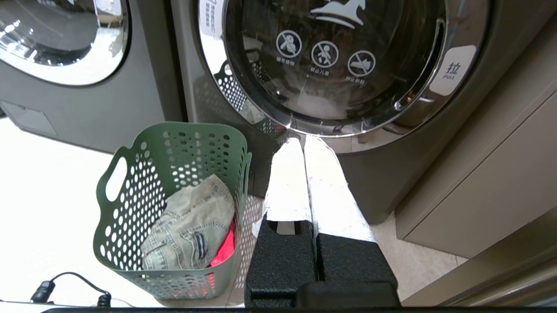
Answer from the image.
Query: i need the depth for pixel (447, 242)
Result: It's roughly 864 mm from the lens.
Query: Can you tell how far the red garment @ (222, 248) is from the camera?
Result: Somewhere near 724 mm.
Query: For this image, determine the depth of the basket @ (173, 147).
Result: Somewhere near 774 mm.
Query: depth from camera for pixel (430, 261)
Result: That's 888 mm.
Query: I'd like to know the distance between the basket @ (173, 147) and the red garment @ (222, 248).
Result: 300 mm
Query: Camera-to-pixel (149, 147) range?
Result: About 730 mm from the camera.
